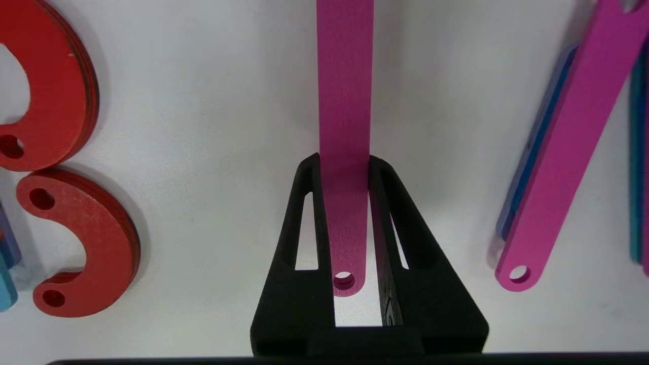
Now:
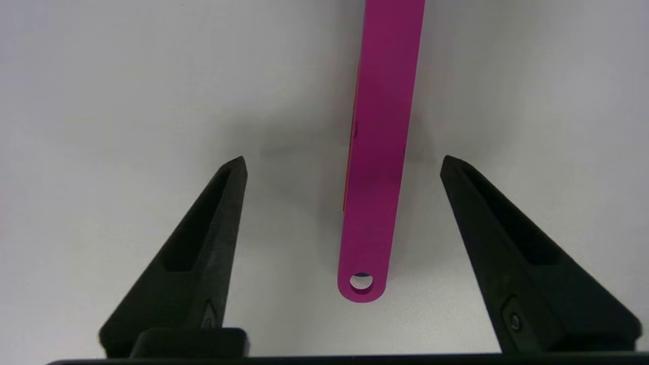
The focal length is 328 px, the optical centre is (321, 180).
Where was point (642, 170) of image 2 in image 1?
out of view
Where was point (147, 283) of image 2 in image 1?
on the gripper
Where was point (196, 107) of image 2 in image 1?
out of view
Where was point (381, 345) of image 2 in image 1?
out of view
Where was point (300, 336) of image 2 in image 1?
out of view
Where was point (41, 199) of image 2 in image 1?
out of view
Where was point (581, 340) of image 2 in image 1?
on the gripper
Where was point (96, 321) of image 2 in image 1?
out of view
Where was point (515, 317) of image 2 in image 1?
on the gripper
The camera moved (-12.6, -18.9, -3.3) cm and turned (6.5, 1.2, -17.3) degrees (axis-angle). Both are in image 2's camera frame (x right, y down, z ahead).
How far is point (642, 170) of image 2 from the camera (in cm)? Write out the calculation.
Match in image 1: out of view, so can't triangulate
Estimated depth ≈ 13.3 cm
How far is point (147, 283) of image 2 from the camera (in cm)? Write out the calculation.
Match in image 1: it moves with the camera, so can't triangulate
Estimated depth ≈ 7.2 cm
